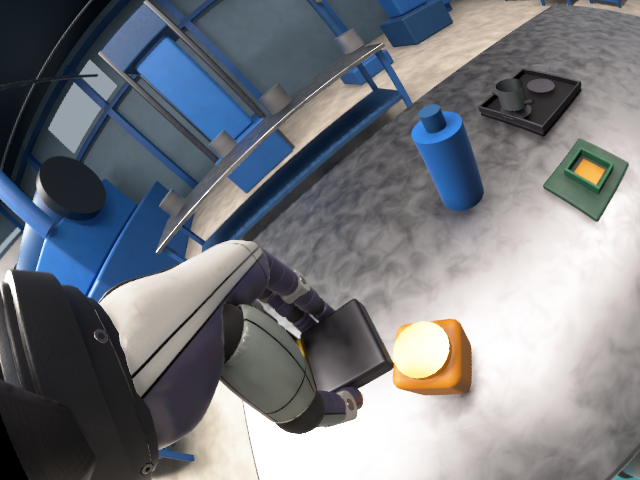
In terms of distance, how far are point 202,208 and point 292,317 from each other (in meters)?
5.840

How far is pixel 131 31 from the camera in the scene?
6.904 feet

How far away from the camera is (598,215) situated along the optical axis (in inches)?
10.70

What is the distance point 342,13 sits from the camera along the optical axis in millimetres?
5391

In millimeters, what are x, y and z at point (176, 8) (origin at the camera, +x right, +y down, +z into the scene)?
(-3499, -5646, 3979)

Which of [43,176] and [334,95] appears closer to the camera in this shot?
[43,176]

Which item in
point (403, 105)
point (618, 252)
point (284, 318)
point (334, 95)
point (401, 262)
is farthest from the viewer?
point (334, 95)

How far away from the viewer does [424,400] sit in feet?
1.104

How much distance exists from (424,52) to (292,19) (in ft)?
13.435

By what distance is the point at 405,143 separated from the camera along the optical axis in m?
0.746

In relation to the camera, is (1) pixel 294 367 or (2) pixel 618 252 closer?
(1) pixel 294 367

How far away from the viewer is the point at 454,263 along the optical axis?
44.4 centimetres

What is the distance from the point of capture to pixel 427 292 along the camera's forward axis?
0.447m

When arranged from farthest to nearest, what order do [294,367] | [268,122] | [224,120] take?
[224,120]
[268,122]
[294,367]

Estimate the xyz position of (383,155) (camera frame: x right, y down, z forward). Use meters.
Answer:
(0.198, -0.264, 0.780)

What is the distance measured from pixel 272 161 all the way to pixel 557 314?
3.875 metres

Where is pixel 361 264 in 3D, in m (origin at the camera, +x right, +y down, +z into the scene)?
(0.093, 0.055, 0.587)

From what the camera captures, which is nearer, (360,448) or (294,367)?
(294,367)

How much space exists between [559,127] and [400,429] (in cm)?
73.2

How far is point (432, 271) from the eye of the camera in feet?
1.525

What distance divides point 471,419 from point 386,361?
29.8 centimetres

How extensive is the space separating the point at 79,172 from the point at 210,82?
286.3 cm

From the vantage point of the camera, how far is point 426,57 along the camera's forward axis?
315.7cm
